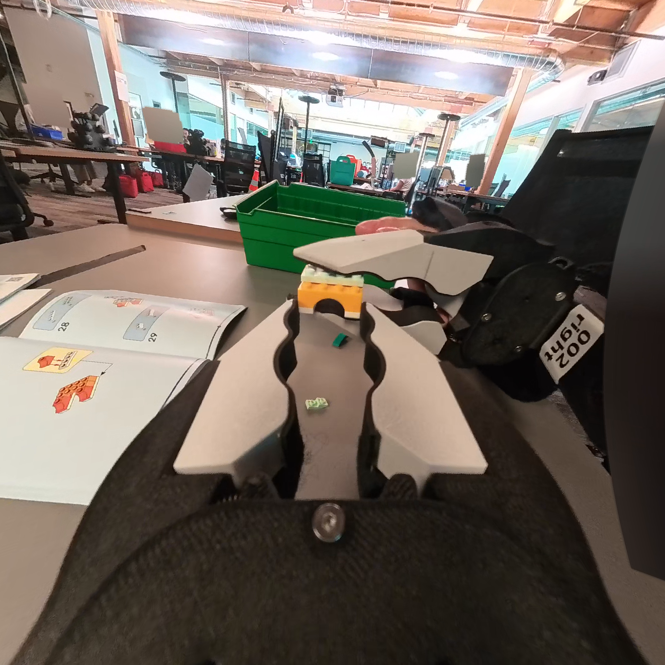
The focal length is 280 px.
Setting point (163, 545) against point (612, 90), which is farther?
point (612, 90)

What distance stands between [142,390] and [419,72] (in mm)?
6746

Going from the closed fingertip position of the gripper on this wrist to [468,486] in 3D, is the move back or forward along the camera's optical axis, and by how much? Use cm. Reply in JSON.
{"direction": "back", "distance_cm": 9.2}

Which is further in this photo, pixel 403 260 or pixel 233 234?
pixel 233 234

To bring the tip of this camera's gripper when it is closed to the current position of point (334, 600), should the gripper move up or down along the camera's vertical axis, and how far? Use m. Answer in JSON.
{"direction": "down", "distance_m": 0.055}

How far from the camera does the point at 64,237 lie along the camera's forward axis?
0.498 metres

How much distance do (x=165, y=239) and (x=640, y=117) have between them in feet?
20.951

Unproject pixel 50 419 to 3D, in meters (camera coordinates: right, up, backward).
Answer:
(-0.181, -0.056, -0.179)

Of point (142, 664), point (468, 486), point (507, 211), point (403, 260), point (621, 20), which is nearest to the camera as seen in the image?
point (142, 664)

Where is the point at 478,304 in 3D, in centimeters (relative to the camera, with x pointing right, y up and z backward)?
(8.6, 1.6, -16.5)

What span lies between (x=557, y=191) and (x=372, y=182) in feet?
11.379

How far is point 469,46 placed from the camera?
13.828ft

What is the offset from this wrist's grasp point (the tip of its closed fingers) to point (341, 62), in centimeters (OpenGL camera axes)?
(15.5, 472.8, -474.4)

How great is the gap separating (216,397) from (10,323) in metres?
0.338

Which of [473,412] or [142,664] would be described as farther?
[473,412]

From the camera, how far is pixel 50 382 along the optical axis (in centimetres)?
20.0

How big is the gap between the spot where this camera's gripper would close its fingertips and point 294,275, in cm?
35.3

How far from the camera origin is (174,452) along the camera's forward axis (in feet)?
0.215

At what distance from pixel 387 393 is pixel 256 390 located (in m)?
0.038

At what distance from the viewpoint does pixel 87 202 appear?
3.877 m

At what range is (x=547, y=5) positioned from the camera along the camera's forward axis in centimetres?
415.5

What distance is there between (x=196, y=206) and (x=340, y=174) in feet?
11.101

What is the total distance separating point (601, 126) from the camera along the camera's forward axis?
4.465 m

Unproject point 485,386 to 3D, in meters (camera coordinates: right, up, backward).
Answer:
(0.155, -0.054, -0.282)

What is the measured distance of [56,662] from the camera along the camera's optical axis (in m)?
0.038

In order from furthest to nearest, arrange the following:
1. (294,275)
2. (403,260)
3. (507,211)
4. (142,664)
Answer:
(507,211) > (294,275) > (403,260) > (142,664)

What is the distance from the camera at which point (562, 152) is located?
817 mm
